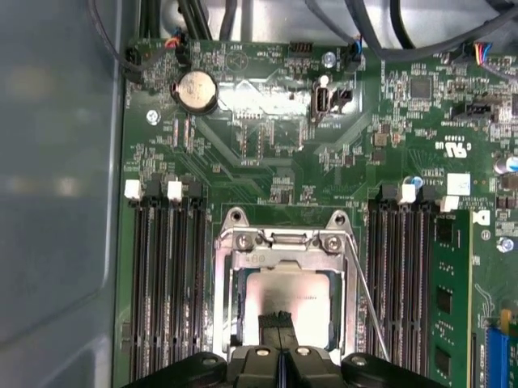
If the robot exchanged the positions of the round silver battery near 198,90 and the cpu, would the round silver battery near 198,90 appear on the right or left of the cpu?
right
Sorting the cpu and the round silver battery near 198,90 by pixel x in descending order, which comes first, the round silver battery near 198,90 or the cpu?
the cpu
